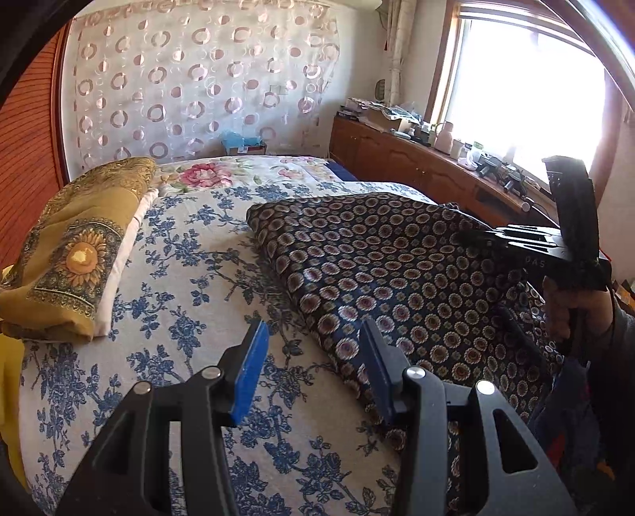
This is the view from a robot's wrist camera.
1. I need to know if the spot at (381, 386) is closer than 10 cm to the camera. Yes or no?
yes
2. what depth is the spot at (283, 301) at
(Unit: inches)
Maybe 8.2 in.
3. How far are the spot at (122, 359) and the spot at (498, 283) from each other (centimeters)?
About 33.1 cm apart.
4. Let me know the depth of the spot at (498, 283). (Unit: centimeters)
The camera is 18.6 cm from the spot at (498, 283).
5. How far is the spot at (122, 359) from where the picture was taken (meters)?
0.132 m from the camera.
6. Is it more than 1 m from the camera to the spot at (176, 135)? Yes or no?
yes
